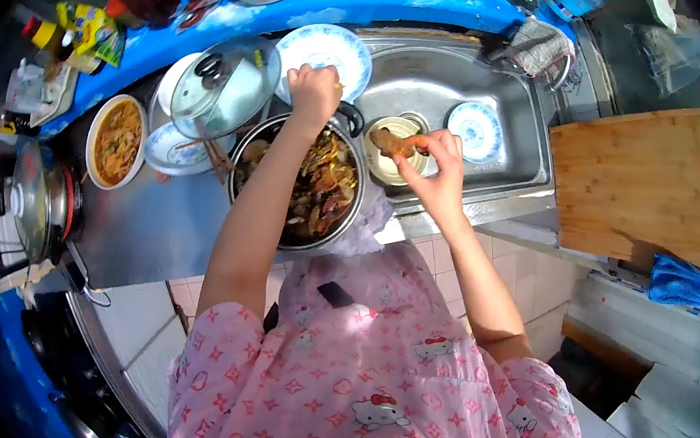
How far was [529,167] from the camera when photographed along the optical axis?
72.8cm

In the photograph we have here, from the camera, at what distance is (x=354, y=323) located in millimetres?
323

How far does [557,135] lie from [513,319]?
0.574 metres

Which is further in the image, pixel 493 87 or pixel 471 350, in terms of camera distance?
pixel 493 87

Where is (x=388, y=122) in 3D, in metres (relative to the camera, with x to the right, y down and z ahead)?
(0.100, -0.258, 0.679)

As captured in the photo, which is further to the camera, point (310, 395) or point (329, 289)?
point (329, 289)

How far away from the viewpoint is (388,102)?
29.04 inches

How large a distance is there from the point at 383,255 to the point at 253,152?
33.8 centimetres

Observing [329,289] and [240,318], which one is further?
[329,289]

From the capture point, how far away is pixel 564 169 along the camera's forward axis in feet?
1.808

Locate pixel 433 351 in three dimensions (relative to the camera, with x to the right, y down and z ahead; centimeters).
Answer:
(9.5, 15.0, 26.8)

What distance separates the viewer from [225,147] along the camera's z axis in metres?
0.467

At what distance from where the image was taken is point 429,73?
26.62 inches

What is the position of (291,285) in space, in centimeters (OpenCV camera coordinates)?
(-12.4, 14.0, 54.5)

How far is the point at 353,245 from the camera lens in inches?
21.40

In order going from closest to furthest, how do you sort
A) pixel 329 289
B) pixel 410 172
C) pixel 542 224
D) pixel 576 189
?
pixel 410 172, pixel 329 289, pixel 576 189, pixel 542 224

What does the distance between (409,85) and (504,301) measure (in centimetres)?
65.4

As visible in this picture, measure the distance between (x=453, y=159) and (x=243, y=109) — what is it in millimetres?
361

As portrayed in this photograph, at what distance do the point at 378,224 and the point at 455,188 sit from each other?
24.8 cm

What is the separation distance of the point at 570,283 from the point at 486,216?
1.868 metres

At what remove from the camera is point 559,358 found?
158.2 centimetres

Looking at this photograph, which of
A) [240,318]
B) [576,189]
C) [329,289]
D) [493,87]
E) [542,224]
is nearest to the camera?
[240,318]

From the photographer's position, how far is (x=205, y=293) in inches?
9.99
